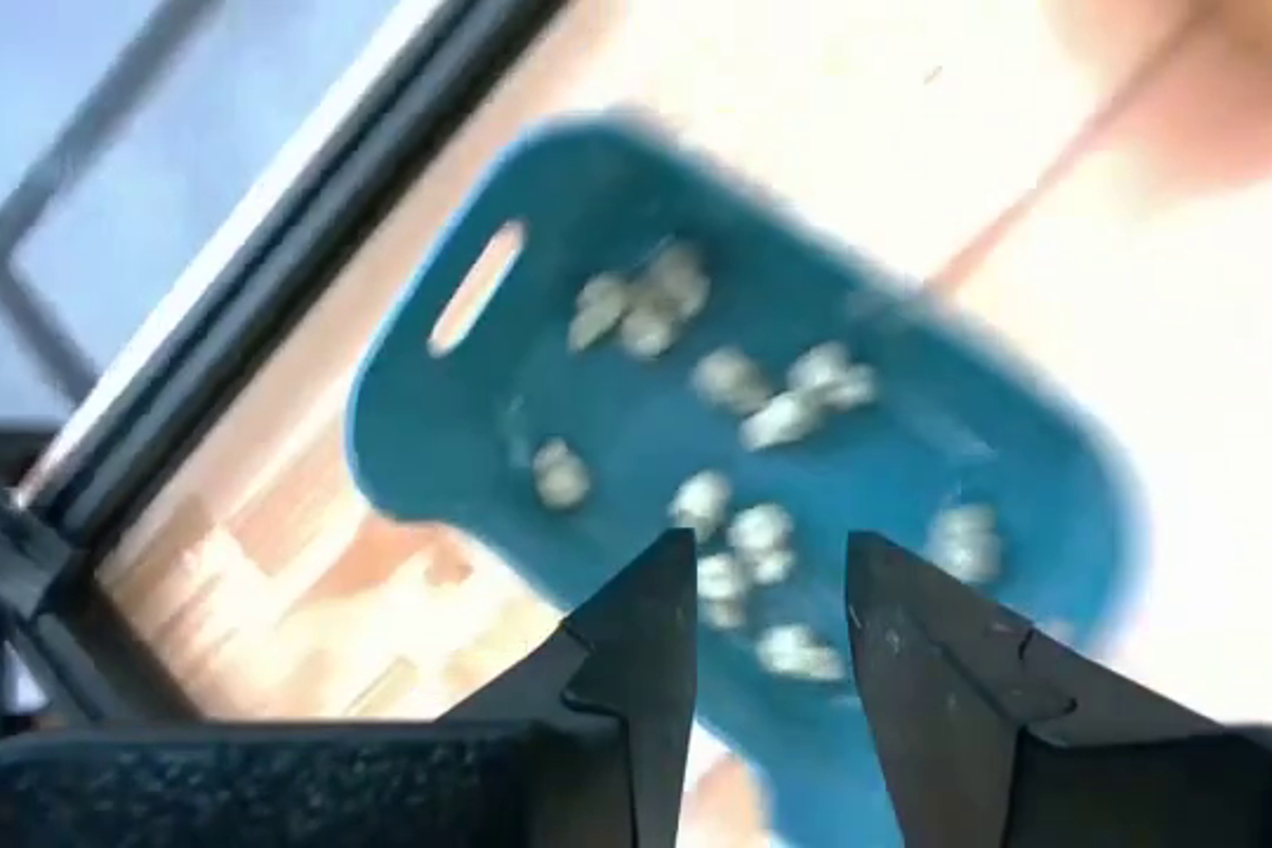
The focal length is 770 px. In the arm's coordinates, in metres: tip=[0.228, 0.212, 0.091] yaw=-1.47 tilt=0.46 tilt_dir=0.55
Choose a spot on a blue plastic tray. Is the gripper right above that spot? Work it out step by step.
Blue plastic tray: at (966, 436)
Going straight down, the gripper lands at: (820, 525)
Gap right in the image ≈ 0.038 m
Gap up in the image ≈ 0.023 m
Image right, in the arm's axes = (cos(yaw), sin(yaw)) = (cos(-1.47), sin(-1.47)) = (0.101, -0.995)
Image up, in the arm's axes = (-sin(yaw), cos(yaw)) = (0.995, 0.101)
Move = gap right × image right + gap up × image up = 0.038 × (0.101, -0.995) + 0.023 × (0.995, 0.101) = (0.027, -0.035) m
New position = tip + move = (0.228, 0.212) + (0.027, -0.035) = (0.255, 0.177) m
Length of the move = √(0.027² + (-0.035)²) = 0.044 m
Lined up (within 0.02 m)? 0.044 ≥ 0.02, so no
